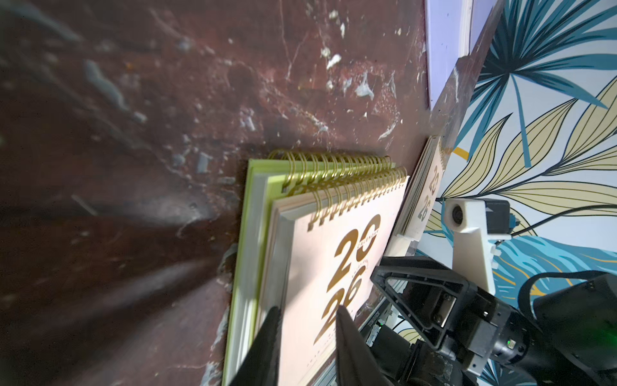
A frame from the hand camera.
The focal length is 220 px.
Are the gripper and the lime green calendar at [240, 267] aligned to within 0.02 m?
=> no
